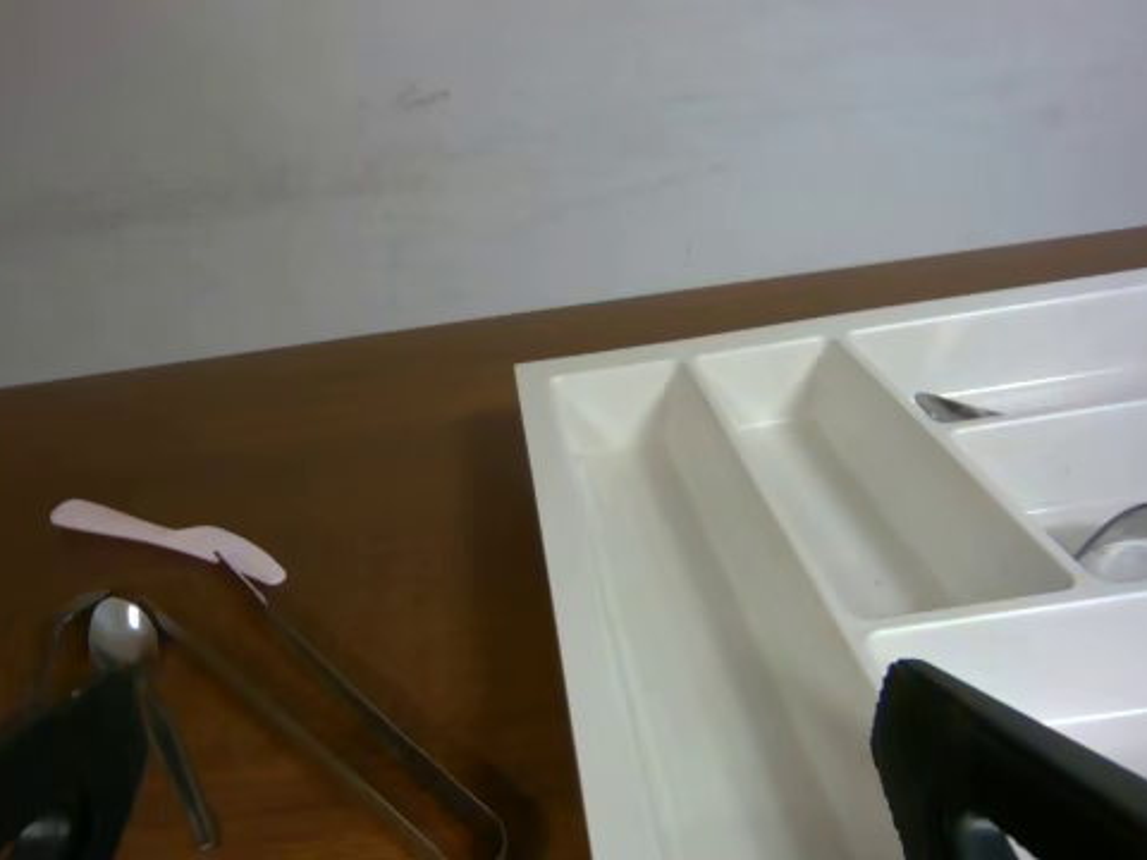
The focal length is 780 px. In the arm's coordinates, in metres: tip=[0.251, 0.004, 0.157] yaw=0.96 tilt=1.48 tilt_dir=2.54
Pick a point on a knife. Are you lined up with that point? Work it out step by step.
Knife: pixel (168, 538)
Where the gripper would land if lowered straight down: below the image
Gap right in the image ≈ -0.213 m
Gap up in the image ≈ 0.268 m
Image right, in the arm's axes = (cos(yaw), sin(yaw)) = (cos(0.96), sin(0.96)) = (0.574, 0.819)
Image up, in the arm's axes = (-sin(yaw), cos(yaw)) = (-0.819, 0.574)
Move = gap right · image right + gap up · image up = -0.213 · (0.574, 0.819) + 0.268 · (-0.819, 0.574) = (-0.342, -0.021) m
New position = tip + move = (0.251, 0.004) + (-0.342, -0.021) = (-0.091, -0.017) m
Length of the move = √((-0.342)² + (-0.021)²) = 0.343 m
Lined up (within 0.02 m)? 0.343 ≥ 0.02, so no
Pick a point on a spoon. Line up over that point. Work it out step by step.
Spoon: pixel (125, 631)
Where the gripper would land if lowered straight down: below the image
Gap right in the image ≈ -0.193 m
Gap up in the image ≈ 0.182 m
Image right, in the arm's axes = (cos(yaw), sin(yaw)) = (cos(0.96), sin(0.96)) = (0.574, 0.819)
Image up, in the arm's axes = (-sin(yaw), cos(yaw)) = (-0.819, 0.574)
Move = gap right · image right + gap up · image up = -0.193 · (0.574, 0.819) + 0.182 · (-0.819, 0.574) = (-0.260, -0.054) m
New position = tip + move = (0.251, 0.004) + (-0.260, -0.054) = (-0.009, -0.050) m
Length of the move = √((-0.260)² + (-0.054)²) = 0.266 m
Lined up before the move (within 0.02 m)? 0.266 ≥ 0.02, so no
